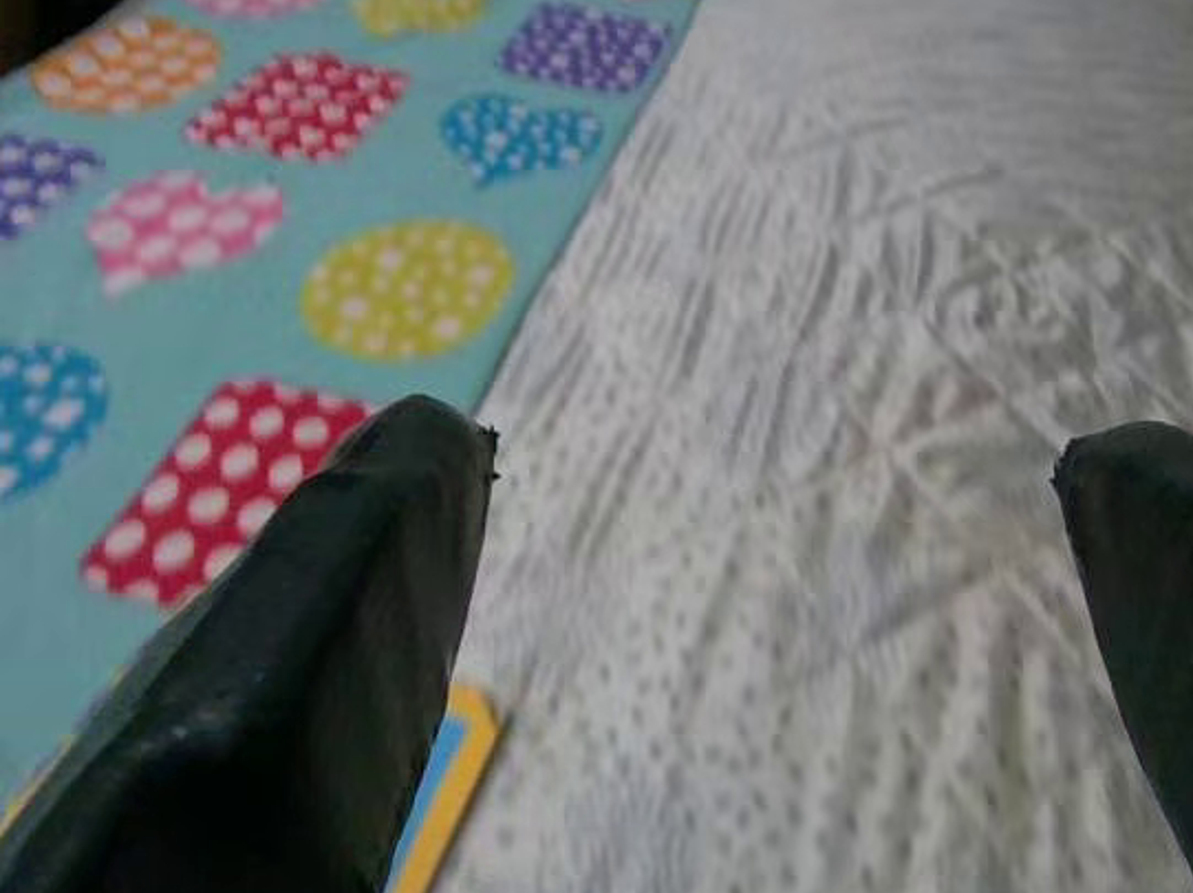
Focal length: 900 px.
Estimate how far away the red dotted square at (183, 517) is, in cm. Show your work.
Actual size ≈ 13.9 cm
Edge pixels: (113, 593), (303, 390)
Size in the image = √((303 - 113)² + (593 - 390)²) = 278 px
Distance = focal length × actual size / size in the image = 900 × 13.9 / 278 = 45.0 cm
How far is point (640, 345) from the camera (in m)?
0.557
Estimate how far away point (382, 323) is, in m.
0.551
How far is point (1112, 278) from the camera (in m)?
0.636
